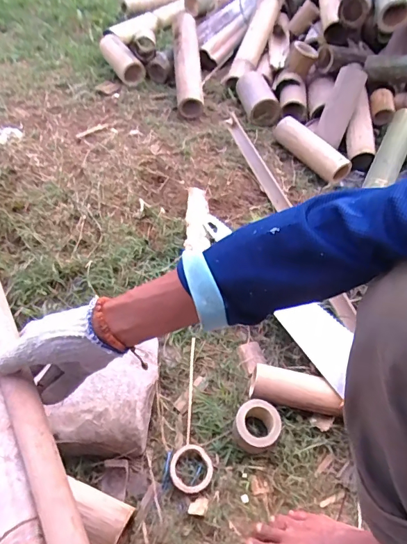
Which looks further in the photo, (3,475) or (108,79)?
(108,79)

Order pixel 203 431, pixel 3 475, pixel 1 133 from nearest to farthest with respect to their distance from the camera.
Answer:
pixel 3 475 → pixel 203 431 → pixel 1 133

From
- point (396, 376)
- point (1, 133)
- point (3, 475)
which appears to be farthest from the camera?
point (1, 133)

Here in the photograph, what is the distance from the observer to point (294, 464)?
2.029 ft

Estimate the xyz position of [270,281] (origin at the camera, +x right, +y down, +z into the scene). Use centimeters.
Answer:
(5.8, 0.8, 36.0)

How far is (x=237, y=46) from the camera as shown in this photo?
4.293 ft

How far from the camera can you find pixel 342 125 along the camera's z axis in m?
1.044

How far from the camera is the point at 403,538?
40.5 cm

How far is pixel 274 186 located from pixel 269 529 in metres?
0.626

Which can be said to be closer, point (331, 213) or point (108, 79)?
point (331, 213)

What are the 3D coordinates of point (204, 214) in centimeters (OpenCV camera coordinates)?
(0.2, -11.7, 84.9)

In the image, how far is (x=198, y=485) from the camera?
23.37 inches

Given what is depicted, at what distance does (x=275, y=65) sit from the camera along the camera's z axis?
1177 millimetres

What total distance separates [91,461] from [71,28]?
138.7 centimetres

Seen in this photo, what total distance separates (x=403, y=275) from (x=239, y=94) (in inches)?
39.90

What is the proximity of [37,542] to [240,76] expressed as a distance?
111.5 centimetres

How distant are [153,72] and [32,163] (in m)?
0.505

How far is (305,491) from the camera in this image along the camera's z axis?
1.967 ft

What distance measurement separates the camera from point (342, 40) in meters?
1.232

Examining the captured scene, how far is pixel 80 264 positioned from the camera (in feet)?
2.540

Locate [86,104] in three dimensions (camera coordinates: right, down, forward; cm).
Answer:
(-30.9, -44.3, 109.4)

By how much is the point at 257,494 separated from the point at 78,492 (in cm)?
24.9

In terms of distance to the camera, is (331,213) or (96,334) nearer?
(331,213)
